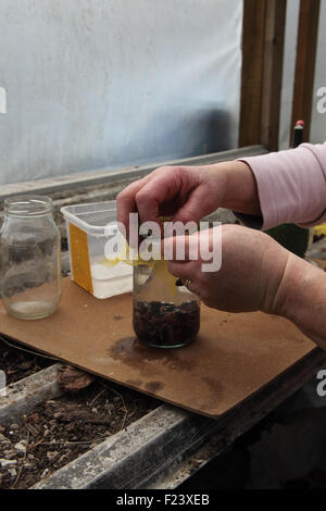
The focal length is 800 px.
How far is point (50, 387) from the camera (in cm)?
87.7
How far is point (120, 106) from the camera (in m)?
1.371
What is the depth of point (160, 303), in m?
0.936
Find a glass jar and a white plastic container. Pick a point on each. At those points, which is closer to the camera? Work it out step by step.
Glass jar: pixel (163, 308), depth ~ 93.1 cm
White plastic container: pixel (93, 250), depth ~ 106.1 cm
Compare the depths: 93.1 < 106.1
Answer: glass jar
